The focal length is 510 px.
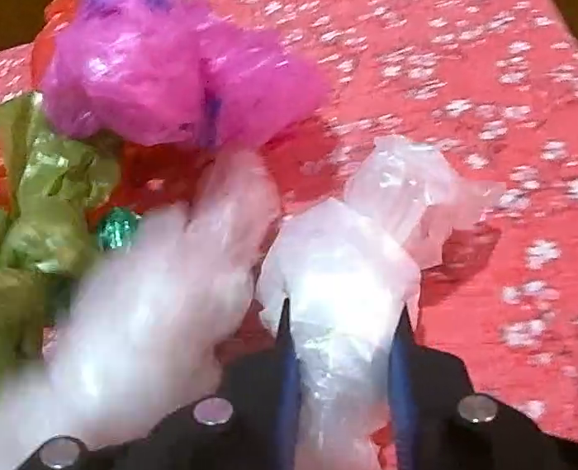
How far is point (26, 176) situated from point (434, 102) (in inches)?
7.08

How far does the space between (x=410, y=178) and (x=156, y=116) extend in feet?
0.235

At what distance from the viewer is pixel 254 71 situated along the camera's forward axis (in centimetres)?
15.9

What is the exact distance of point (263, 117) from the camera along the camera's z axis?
6.75 inches

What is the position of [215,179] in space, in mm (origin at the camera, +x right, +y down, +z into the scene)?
(-25, -18, 166)

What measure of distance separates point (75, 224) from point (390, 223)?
95 mm

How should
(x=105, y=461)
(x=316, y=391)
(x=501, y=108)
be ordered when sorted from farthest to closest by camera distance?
(x=501, y=108), (x=316, y=391), (x=105, y=461)

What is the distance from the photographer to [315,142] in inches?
9.01

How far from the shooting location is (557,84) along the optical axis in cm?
21.7

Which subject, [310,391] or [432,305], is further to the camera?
[432,305]

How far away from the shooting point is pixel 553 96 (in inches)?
8.34

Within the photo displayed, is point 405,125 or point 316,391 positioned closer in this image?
point 316,391

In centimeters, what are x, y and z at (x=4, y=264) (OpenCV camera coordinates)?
(-9.0, 1.1, 14.2)

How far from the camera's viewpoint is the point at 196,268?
138 mm

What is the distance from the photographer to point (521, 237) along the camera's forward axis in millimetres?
169

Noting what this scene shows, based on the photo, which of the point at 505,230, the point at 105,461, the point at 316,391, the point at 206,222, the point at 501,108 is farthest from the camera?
the point at 501,108

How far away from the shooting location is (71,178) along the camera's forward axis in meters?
0.155

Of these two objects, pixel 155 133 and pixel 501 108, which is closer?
pixel 155 133

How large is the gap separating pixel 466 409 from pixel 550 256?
0.105m

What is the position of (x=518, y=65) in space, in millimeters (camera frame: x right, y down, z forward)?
(118, -87, 233)

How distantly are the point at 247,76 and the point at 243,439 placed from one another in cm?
11.8

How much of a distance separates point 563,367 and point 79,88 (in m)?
0.166

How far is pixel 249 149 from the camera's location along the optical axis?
0.593 feet
